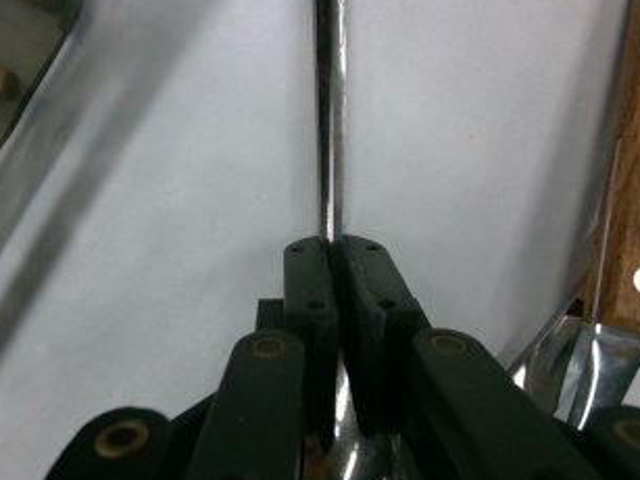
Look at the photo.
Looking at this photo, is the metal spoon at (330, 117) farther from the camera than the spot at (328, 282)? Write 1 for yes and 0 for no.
1
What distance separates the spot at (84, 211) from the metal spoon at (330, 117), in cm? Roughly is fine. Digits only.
6
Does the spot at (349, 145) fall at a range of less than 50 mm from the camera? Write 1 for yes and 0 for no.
0
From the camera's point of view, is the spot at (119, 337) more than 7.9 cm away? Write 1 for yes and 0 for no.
1
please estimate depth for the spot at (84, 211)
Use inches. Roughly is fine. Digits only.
4
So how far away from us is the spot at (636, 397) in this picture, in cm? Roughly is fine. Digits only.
12
